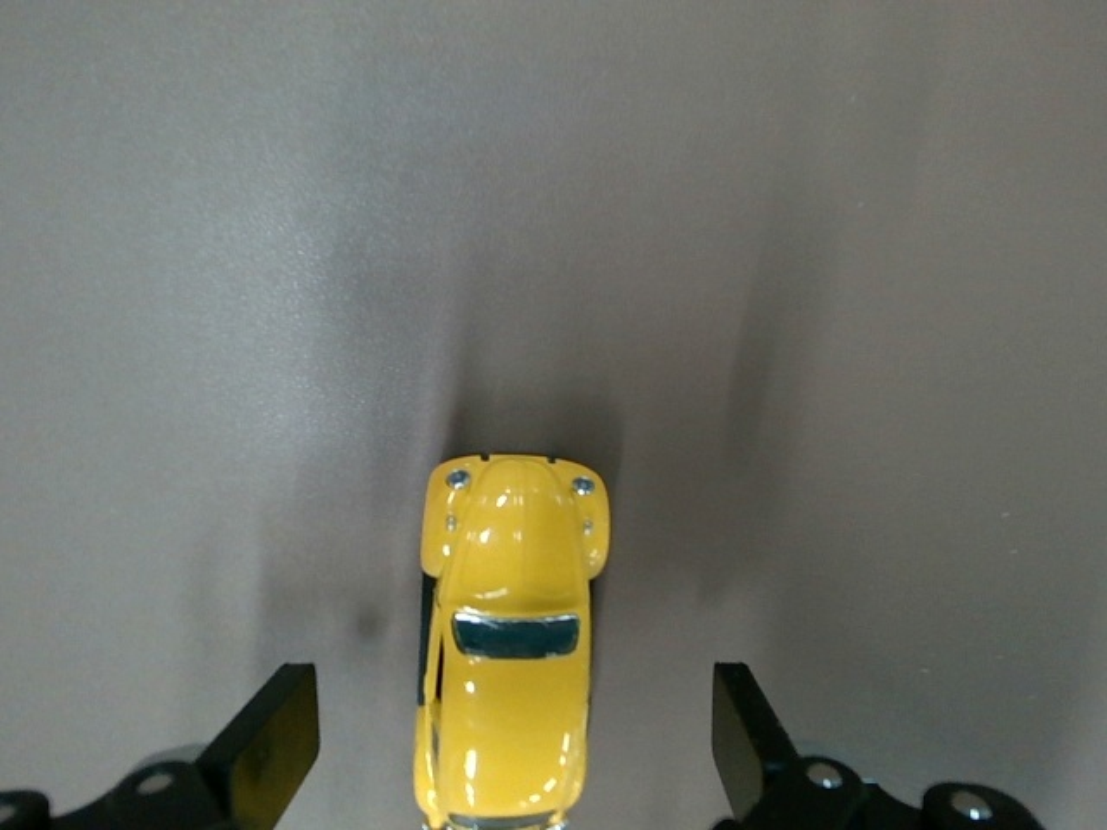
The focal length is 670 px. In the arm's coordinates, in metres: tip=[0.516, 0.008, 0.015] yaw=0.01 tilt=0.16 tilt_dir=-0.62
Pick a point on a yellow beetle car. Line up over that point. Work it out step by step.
Yellow beetle car: at (511, 670)
Where the gripper would land: (516, 675)
Gap right in the image ≈ -0.001 m
Gap up in the image ≈ 0.006 m
Image right, in the arm's axes = (cos(yaw), sin(yaw)) = (cos(0.01), sin(0.01)) = (1.000, 0.010)
Image up, in the arm's axes = (-sin(yaw), cos(yaw)) = (-0.010, 1.000)
Move = gap right × image right + gap up × image up = -0.001 × (1.000, 0.010) + 0.006 × (-0.010, 1.000) = (-0.001, 0.006) m
New position = tip + move = (0.516, 0.008) + (-0.001, 0.006) = (0.515, 0.014) m
Length of the move = √((-0.001)² + 0.006²) = 0.006 m
Lined up to begin with (within 0.02 m)? 0.006 < 0.02, so yes
